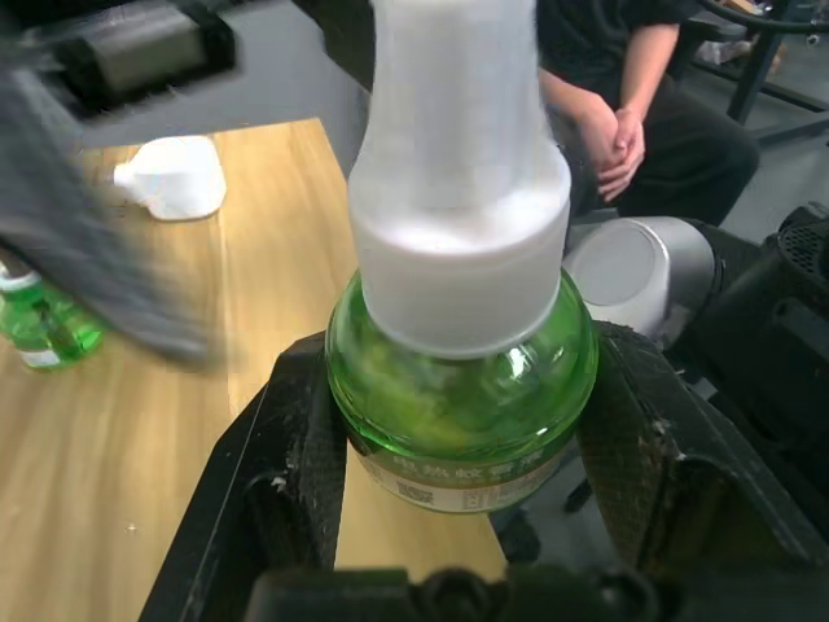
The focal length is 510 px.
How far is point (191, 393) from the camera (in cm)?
25.0
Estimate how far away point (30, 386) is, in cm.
25.9
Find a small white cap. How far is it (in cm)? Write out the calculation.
Pixel: (459, 184)
Opposite edges: (350, 179), (569, 179)
Apparent size = 569 - 350 = 219 px
Physical size ~ 2.6 cm
Depth = focal length * physical size / apparent size = 510 * 2.6 / 219 = 6.1 cm
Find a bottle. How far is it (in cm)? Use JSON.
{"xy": [461, 350], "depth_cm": 6.4}
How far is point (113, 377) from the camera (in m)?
0.26
